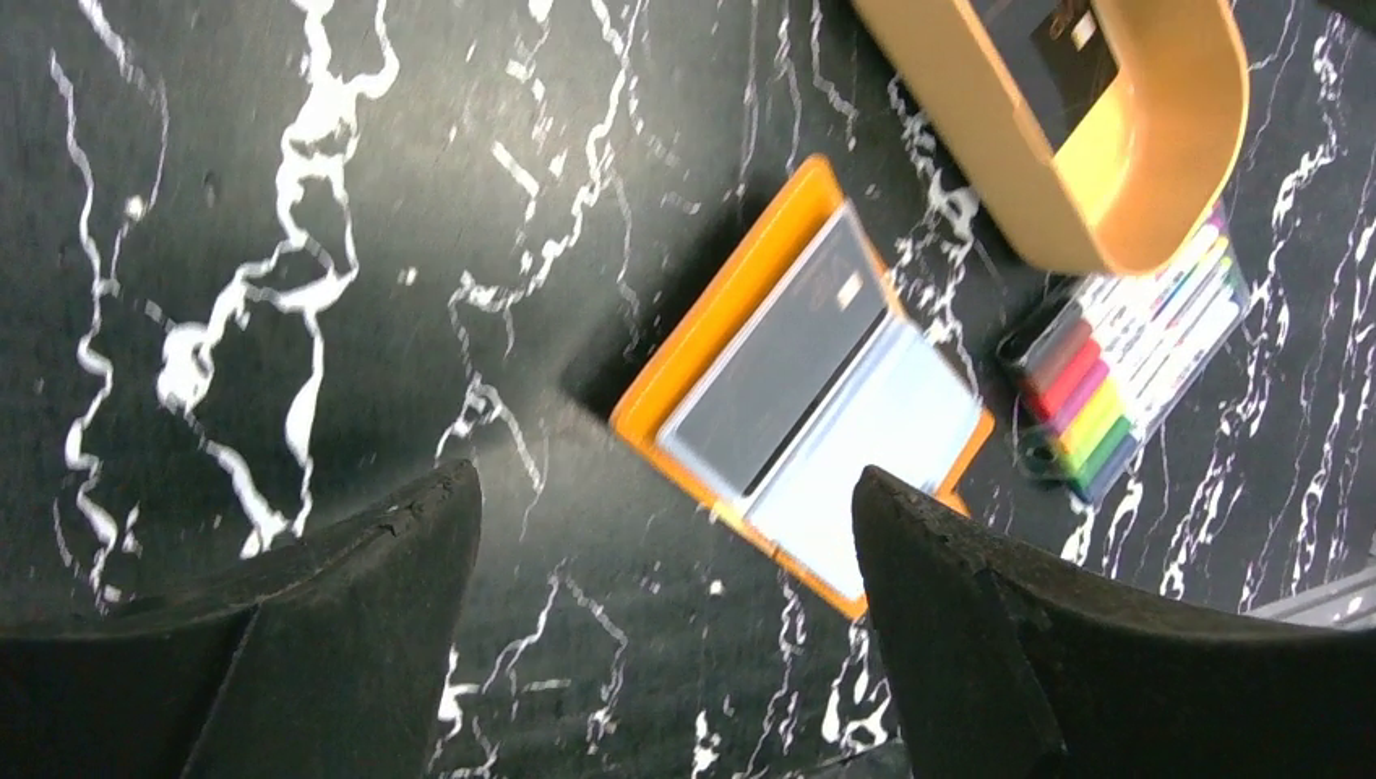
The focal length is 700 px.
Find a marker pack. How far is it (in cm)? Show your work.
Location: (1105, 356)
Endpoints: (1020, 460), (1219, 210)
Size in pixels = √((1219 - 1020)² + (460 - 210)²) = 320 px
Physical size ≈ 15.3 cm
Depth = focal length × physical size / size in pixels = 700 × 15.3 / 320 = 33.5 cm
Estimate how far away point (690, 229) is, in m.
0.223
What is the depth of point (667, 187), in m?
0.216
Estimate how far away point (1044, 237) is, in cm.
26.2
